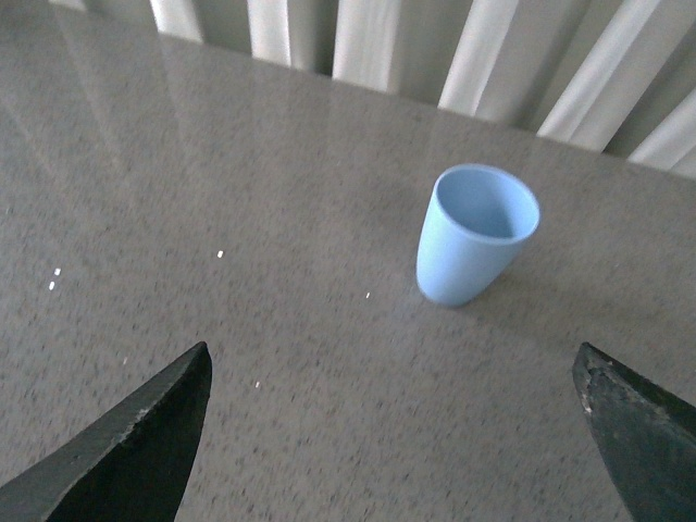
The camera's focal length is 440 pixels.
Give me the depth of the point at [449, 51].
55.2 centimetres.
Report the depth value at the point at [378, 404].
32.1 centimetres.
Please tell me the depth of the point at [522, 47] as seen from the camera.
49.9 centimetres.
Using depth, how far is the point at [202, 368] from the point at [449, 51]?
57.0 centimetres.
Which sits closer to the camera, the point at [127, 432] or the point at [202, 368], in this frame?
The point at [127, 432].
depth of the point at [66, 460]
6.4 centimetres.
